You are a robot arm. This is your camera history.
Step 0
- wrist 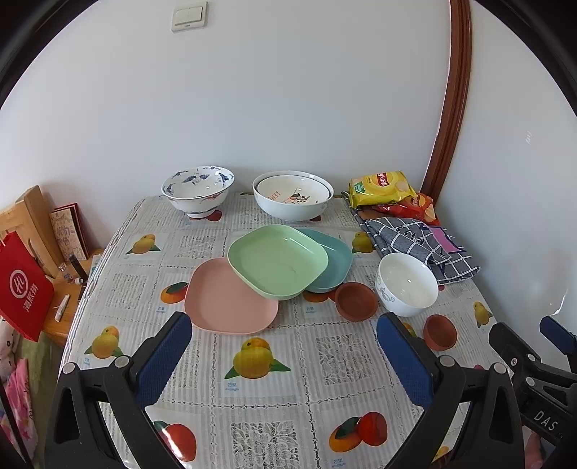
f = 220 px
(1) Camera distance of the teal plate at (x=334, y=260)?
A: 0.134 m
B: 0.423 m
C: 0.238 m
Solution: B
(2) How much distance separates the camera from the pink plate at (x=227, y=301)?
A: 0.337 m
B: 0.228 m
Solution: A
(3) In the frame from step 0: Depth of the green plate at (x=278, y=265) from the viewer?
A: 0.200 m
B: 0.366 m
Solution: B
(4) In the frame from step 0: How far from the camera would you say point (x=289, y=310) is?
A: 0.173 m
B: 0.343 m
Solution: B
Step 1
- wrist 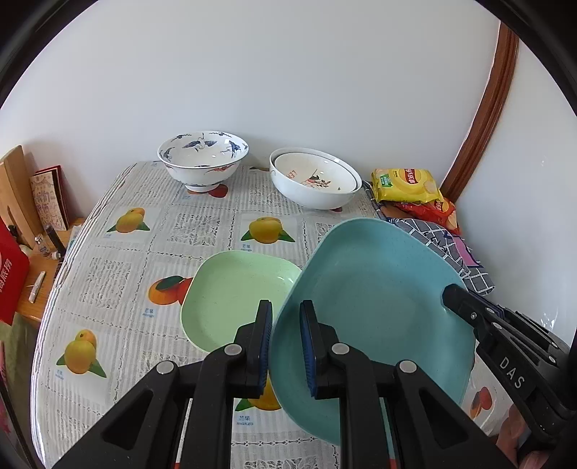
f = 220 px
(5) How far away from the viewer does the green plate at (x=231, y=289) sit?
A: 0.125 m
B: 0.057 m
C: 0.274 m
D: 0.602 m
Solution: C
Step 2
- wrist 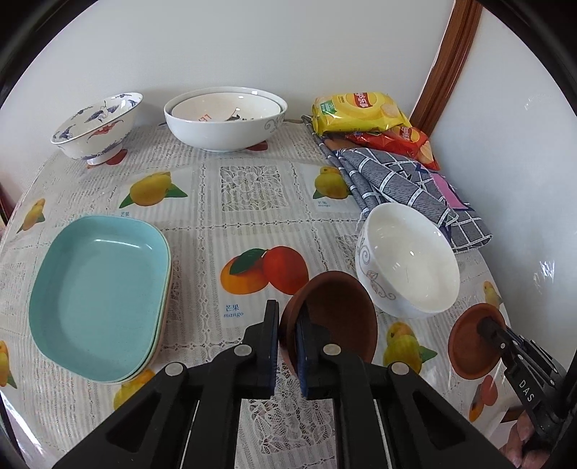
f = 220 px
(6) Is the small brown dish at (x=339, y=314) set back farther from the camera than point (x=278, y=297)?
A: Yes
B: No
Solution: B
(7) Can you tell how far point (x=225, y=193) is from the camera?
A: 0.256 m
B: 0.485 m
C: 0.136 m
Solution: A
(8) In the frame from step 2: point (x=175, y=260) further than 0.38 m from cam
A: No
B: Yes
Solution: A
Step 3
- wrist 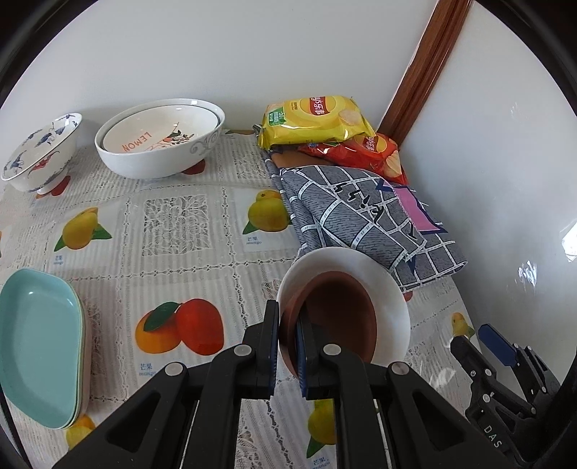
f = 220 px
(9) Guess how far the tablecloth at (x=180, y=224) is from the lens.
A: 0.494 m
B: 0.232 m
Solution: B
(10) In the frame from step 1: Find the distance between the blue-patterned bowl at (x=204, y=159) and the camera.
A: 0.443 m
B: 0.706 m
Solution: A
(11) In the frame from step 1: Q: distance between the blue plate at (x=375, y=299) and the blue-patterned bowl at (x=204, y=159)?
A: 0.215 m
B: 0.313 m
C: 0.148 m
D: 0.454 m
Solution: D
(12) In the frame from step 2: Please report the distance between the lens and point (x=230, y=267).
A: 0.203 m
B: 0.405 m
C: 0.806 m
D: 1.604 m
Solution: A
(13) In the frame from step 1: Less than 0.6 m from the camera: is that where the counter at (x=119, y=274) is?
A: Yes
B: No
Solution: A
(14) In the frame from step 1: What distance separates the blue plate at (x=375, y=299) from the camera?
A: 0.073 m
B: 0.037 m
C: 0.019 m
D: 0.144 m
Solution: D
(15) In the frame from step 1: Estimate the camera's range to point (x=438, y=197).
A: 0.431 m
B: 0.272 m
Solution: A
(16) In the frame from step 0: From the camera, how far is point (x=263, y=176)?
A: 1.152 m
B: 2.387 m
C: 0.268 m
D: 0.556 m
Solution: D
